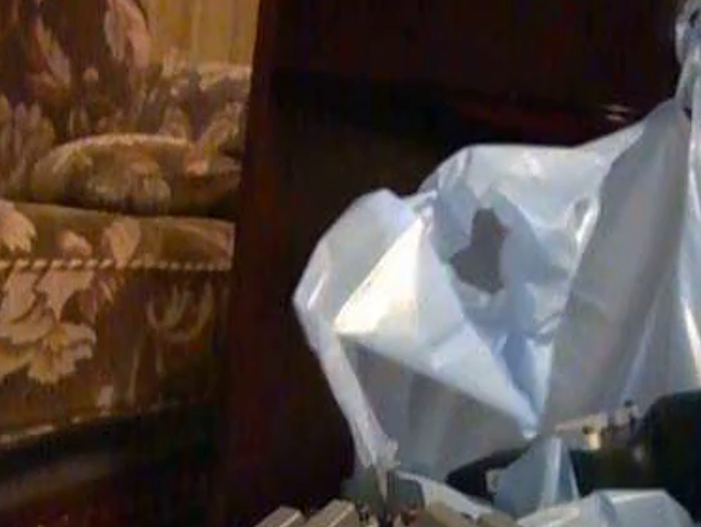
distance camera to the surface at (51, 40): 144 cm
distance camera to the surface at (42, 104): 140 cm
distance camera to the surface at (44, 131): 139 cm
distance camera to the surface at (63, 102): 144 cm
